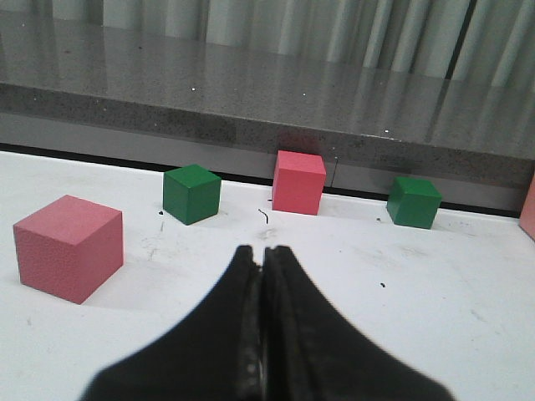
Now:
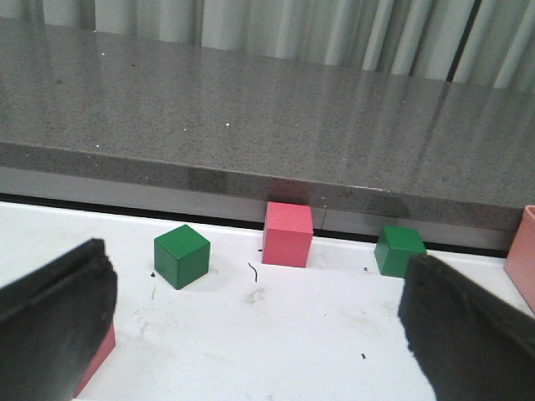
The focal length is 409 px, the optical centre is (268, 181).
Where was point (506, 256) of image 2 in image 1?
[519, 216]
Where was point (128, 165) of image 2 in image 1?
[137, 111]
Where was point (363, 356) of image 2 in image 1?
[382, 285]
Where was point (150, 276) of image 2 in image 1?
[158, 213]
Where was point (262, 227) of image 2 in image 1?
[270, 182]
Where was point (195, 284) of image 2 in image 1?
[205, 222]
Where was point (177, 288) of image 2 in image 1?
[187, 224]
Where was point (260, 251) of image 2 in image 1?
[270, 201]
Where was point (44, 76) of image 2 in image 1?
[52, 48]
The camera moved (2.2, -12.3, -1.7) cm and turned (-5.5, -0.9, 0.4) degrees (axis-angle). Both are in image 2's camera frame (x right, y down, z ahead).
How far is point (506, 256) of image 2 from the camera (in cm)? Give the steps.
Match in image 1: (519, 216)
Lens distortion: small
Corrected for the turn = (519, 216) rotated by (5.5, 0.9, -0.4) degrees = (527, 175)
Disparity in y = 175 − 256 = -81 px
Pixels from centre = 175 − 181 = -6 px
Depth = (focal length × move down − pixels from centre × move ahead) ÷ disparity = (409 × (-12.3) − (-6) × (-1.7)) ÷ (-81) = (-5030.7 − 10.2) ÷ (-81) = -5040.9 ÷ (-81) = 62.2 cm
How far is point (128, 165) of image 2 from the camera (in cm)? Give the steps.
Match in image 1: (137, 111)
Lens distortion: small
Corrected for the turn = (137, 111) rotated by (5.5, 0.9, -0.4) degrees = (141, 71)
Disparity in y = 71 − 165 = -94 px
Pixels from centre = 71 − 181 = -110 px
Depth = (focal length × move down − pixels from centre × move ahead) ÷ disparity = (409 × (-12.3) − (-110) × (-1.7)) ÷ (-94) = (-5030.7 − 187) ÷ (-94) = -5217.7 ÷ (-94) = 55.5 cm
